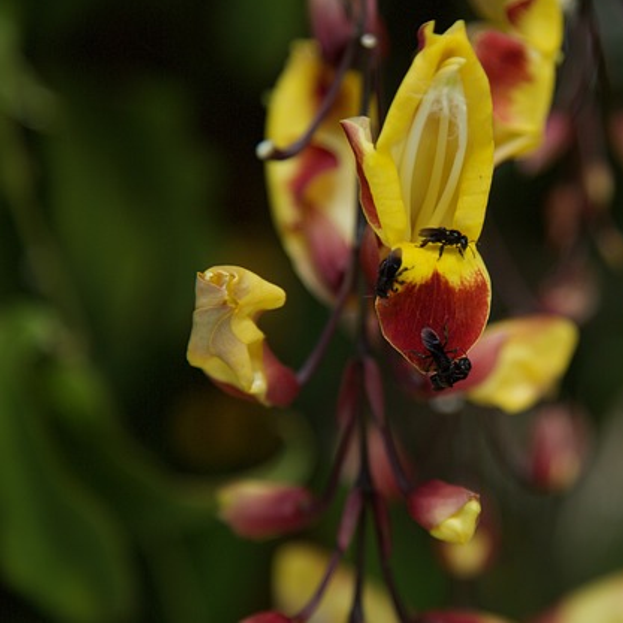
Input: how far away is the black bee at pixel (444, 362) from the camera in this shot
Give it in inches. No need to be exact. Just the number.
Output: 10
